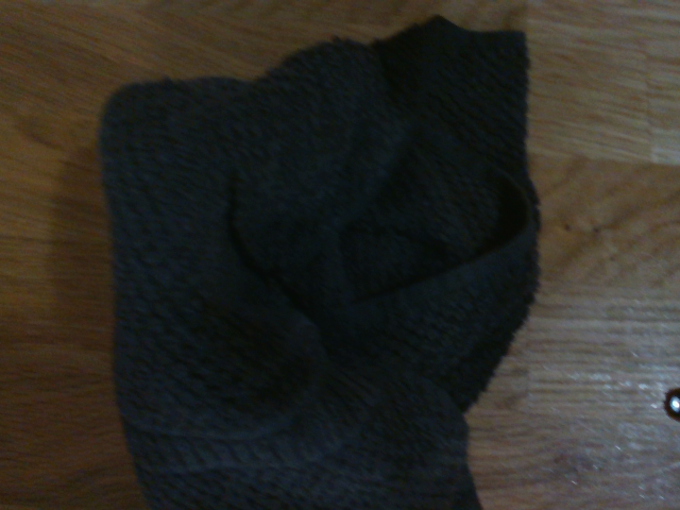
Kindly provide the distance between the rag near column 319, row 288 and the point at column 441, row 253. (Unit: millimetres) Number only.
48

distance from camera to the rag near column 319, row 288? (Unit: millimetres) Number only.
236

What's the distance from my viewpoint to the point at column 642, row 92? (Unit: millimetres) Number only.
269

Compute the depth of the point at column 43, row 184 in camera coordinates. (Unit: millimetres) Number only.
267

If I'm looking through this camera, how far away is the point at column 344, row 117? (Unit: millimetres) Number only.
232

